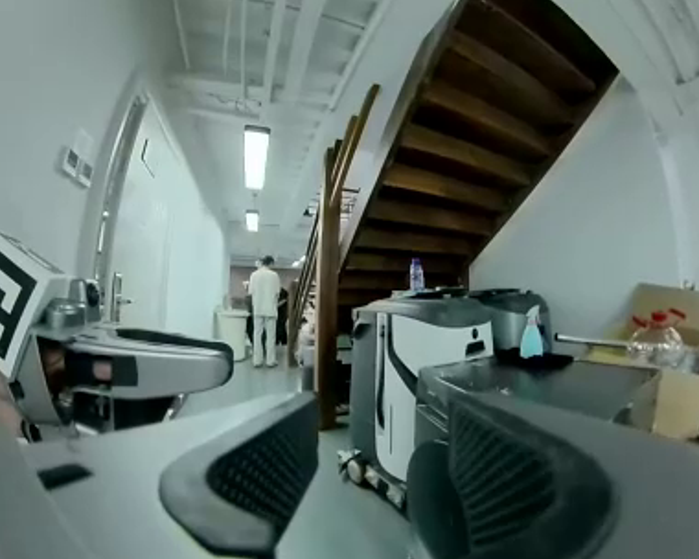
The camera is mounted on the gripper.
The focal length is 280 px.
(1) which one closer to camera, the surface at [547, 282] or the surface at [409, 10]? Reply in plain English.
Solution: The surface at [409, 10] is nearer.
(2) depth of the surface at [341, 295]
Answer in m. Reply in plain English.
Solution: About 2.43m.
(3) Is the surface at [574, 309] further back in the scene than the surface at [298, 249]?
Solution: No
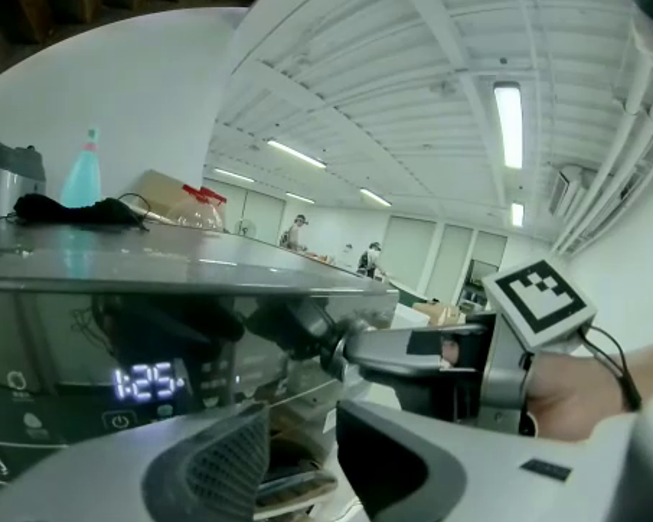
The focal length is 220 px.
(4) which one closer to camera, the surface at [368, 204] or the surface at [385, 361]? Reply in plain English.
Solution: The surface at [385, 361] is nearer.
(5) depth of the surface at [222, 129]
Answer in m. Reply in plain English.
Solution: About 3.57m.
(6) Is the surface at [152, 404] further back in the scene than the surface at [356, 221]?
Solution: No
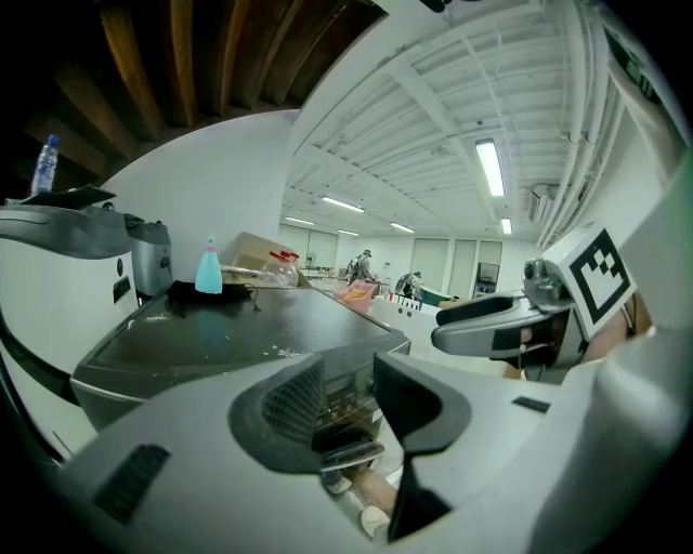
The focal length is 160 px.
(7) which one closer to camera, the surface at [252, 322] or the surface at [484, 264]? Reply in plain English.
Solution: The surface at [252, 322] is nearer.
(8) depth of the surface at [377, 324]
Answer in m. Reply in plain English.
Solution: About 0.42m.
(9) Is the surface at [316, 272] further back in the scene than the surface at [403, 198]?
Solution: Yes
